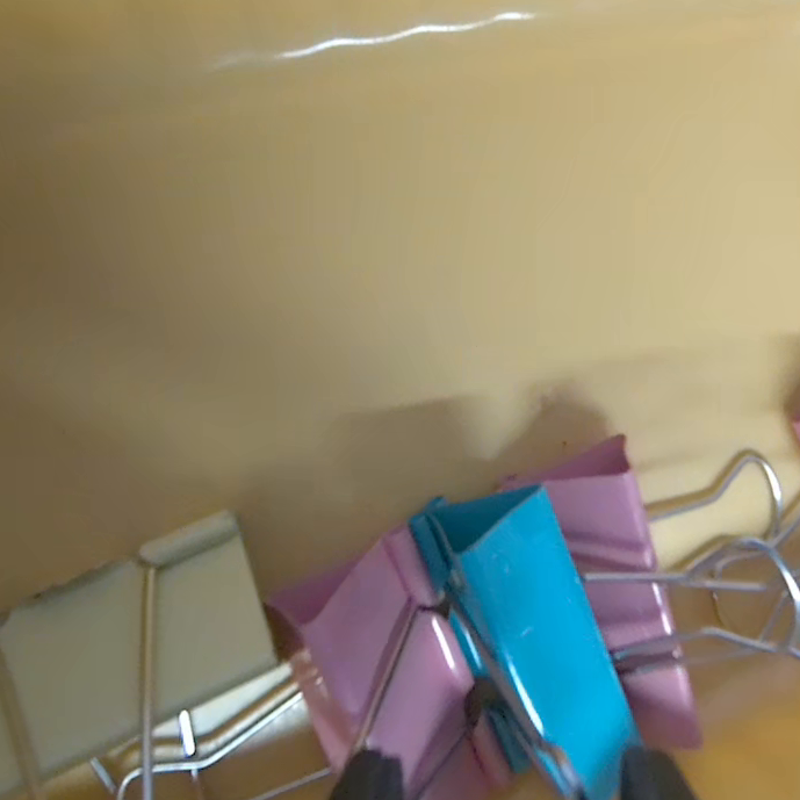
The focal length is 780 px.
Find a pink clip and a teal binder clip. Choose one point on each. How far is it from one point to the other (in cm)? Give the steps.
Pink clip: at (364, 613), depth ≈ 12.8 cm
Teal binder clip: at (495, 549), depth ≈ 12.8 cm
Difference in the image plane ≈ 2.4 cm
Depth difference = 12.8 − 12.8 = 0.0 cm
Straight-line distance = √(difference in the image plane² + depth difference²) = √(2.4² + 0.0²) = 2.4 cm
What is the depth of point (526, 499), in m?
0.134
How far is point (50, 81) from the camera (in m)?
0.120
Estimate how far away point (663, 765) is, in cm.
8.6
